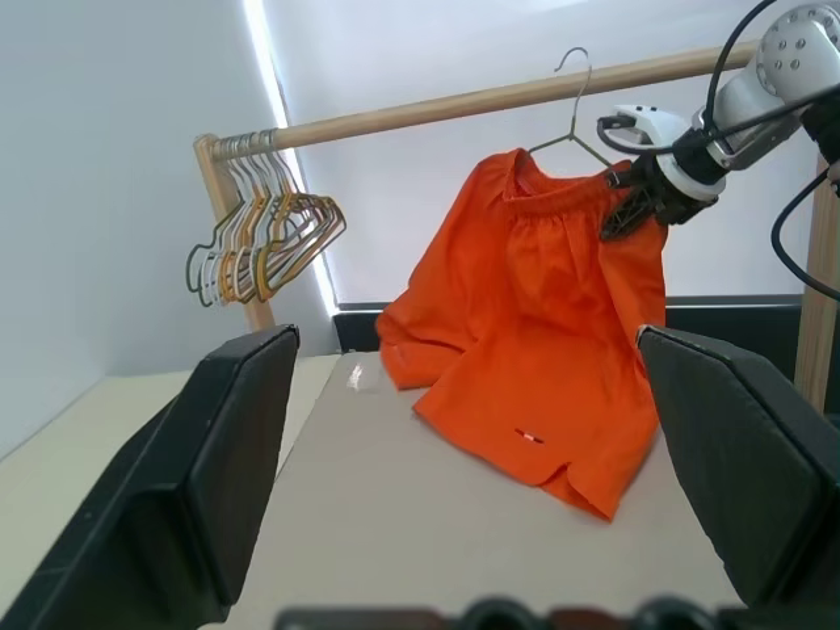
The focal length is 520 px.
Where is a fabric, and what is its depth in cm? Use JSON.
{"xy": [517, 318], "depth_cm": 65.7}
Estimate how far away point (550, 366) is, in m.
0.60
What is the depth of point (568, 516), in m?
0.42
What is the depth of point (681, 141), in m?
0.44
